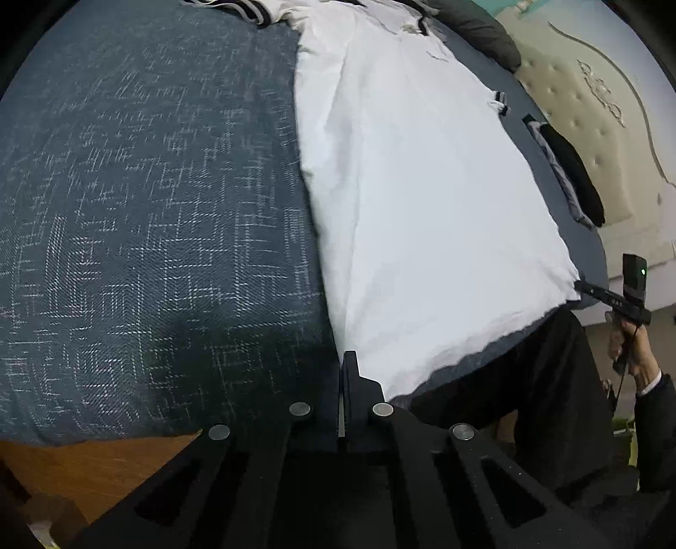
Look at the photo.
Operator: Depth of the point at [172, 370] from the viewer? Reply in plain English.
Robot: 3.6 inches, roughly.
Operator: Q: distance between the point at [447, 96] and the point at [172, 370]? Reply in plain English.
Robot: About 16.5 inches.
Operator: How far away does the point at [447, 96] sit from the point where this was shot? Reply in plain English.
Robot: Looks like 10.7 inches.
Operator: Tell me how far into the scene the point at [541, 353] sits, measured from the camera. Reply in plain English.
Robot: Somewhere near 11.8 inches.
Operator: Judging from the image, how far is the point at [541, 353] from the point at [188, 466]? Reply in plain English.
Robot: They're about 17.1 inches apart.
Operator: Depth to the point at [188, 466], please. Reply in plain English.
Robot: Roughly 1.9 inches.
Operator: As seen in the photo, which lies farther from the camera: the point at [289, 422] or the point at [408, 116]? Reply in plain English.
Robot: The more distant is the point at [408, 116].
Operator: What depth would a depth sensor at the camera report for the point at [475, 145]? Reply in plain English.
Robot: The camera is 10.2 inches from the point at [475, 145].
